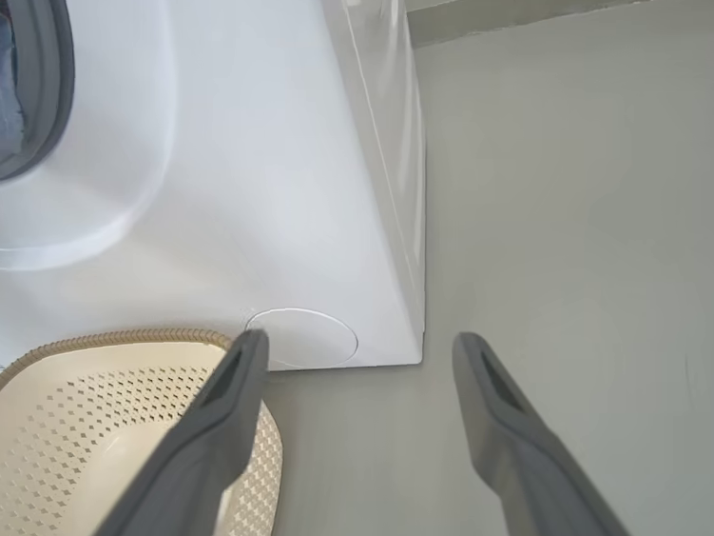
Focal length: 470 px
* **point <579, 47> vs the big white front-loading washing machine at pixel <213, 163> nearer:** The big white front-loading washing machine at pixel <213, 163>.
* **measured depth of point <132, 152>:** 0.30 m.
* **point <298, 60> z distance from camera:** 0.23 m.
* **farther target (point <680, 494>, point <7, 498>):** Point <7, 498>.
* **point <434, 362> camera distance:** 0.47 m.
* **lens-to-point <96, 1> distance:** 0.23 m.
